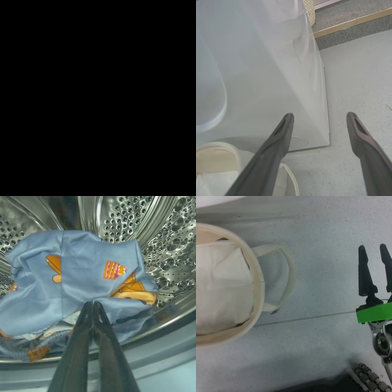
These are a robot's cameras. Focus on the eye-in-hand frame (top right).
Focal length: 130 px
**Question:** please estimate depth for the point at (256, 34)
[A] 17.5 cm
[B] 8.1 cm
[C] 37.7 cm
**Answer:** A

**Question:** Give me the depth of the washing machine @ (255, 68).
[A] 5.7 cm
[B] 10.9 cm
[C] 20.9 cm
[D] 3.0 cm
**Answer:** C

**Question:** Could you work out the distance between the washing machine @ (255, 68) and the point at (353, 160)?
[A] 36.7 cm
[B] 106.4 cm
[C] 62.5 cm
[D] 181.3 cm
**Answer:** A

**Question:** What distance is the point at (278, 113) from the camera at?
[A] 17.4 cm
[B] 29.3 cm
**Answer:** B

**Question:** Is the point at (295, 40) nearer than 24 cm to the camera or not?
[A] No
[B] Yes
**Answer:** A

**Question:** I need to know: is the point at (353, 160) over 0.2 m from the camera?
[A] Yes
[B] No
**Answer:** A

